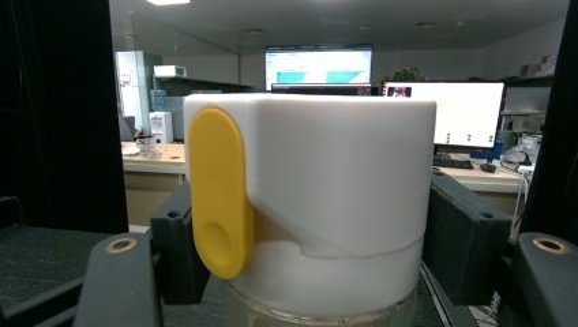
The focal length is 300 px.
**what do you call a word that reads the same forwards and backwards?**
It's called a palindrome, like "level".

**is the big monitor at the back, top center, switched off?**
No, its screen is lit up.

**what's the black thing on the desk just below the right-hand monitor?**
a keyboard

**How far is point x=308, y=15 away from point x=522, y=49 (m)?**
My estimate is 3.35m.

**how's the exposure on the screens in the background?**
They're very bright and partly washed out compared with the rest of the dim room.

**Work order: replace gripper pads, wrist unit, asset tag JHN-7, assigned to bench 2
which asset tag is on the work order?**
JHN-7

